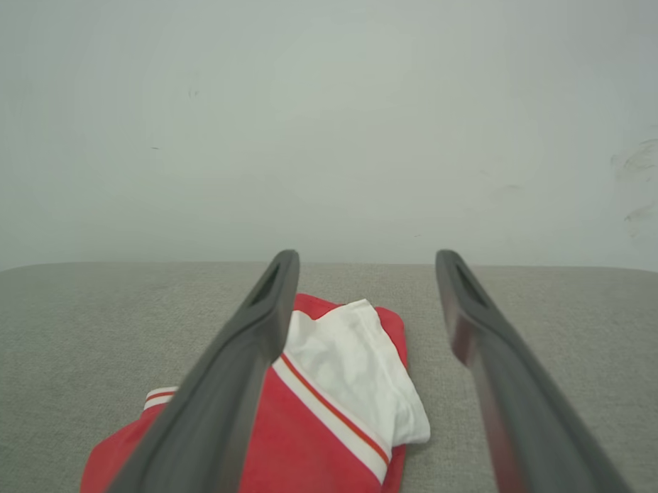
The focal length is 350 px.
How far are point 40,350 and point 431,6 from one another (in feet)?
2.127

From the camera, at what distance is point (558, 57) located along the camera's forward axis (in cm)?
46.4

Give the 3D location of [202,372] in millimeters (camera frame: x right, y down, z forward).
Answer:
(-25, 25, 72)

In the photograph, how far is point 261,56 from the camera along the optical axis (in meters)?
0.569

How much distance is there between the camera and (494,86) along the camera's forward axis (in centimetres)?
50.1

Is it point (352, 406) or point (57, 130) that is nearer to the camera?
point (352, 406)

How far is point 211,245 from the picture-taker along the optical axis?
743mm

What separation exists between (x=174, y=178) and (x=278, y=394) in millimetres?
590

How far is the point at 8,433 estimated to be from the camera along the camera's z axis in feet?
0.923

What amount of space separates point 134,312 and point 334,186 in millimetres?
364

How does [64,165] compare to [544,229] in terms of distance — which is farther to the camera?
[64,165]

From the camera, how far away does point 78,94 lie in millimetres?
677

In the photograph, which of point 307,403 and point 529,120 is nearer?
point 307,403

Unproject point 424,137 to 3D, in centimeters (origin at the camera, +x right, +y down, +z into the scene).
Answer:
(15.9, -18.2, 55.6)

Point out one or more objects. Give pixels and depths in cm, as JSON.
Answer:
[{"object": "garment", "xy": [338, 407], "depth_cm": 21.8}]

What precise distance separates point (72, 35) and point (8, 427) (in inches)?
25.91

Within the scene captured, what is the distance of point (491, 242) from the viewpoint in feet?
1.969

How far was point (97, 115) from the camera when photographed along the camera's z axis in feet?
2.247
